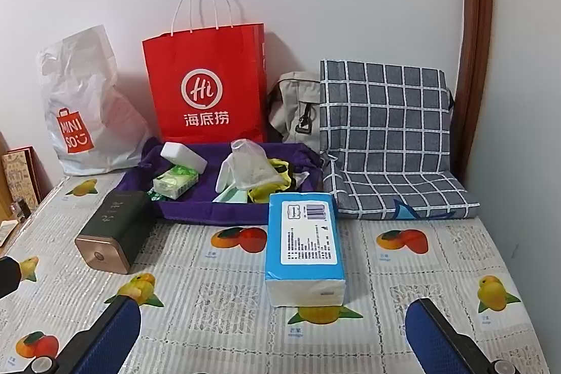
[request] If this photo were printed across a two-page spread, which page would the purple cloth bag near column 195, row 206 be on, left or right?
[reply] Left
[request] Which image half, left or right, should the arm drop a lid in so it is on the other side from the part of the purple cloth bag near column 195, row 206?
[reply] Right
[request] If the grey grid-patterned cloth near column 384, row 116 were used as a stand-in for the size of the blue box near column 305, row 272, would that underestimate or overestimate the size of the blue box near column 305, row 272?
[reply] Overestimate
